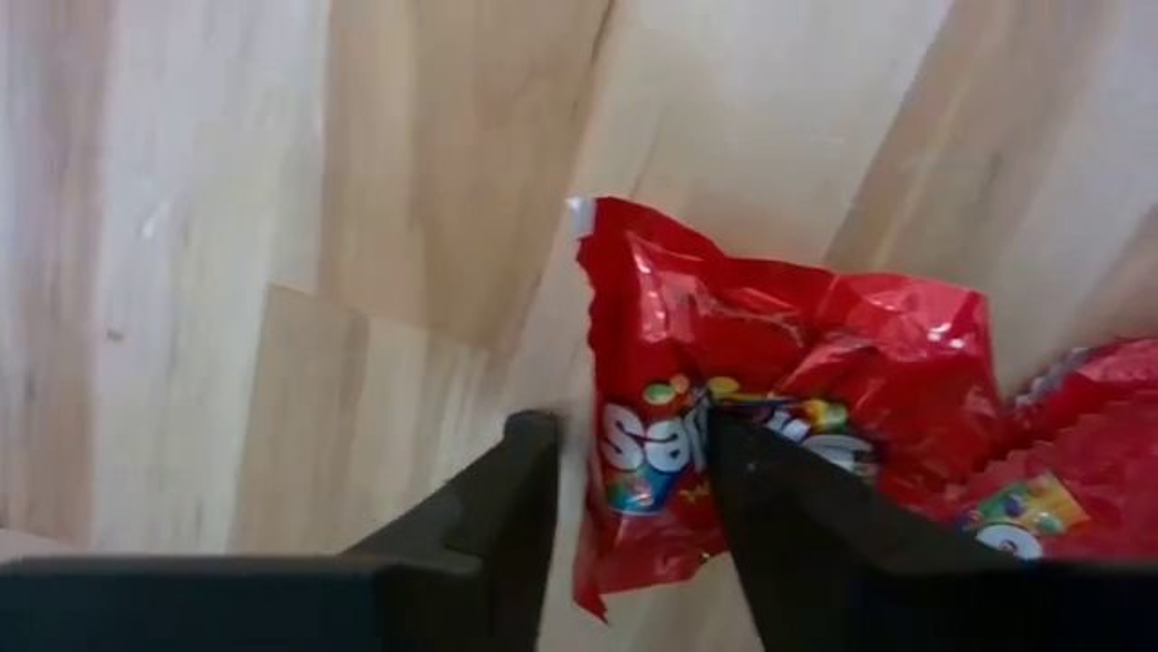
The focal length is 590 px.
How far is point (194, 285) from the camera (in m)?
0.098
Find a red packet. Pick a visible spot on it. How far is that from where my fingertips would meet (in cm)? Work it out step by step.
Where the fingertips would meet: at (638, 434), depth ≈ 11.0 cm
Red packet: at (845, 355), depth ≈ 9.0 cm
Ahead = object depth - fingertip depth = 9.0 - 11.0 = -2.0 cm
Right of the fingertips ≈ 3.0 cm
Down from the fingertips ≈ -1.5 cm
Distance = sqrt(ahead^2 + right^2 + down^2) = sqrt((-2.0)^2 + 3.0^2 + (-1.5)^2) = 3.9 cm
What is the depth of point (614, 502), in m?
0.100
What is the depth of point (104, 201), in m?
0.093
